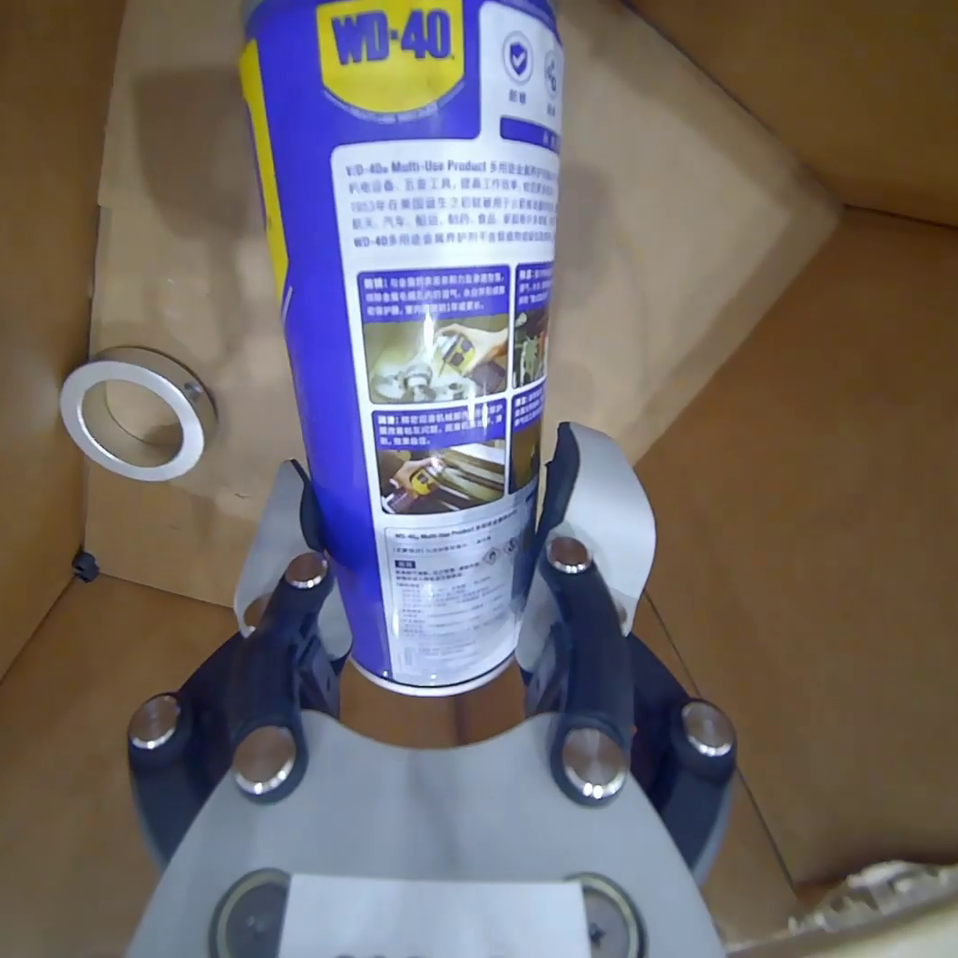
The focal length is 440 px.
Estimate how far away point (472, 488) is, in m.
0.089
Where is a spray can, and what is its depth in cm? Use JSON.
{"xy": [416, 272], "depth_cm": 6.9}
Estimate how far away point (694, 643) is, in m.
0.141
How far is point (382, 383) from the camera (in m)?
0.078
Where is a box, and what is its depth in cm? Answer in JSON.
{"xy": [788, 454], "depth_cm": 13.1}
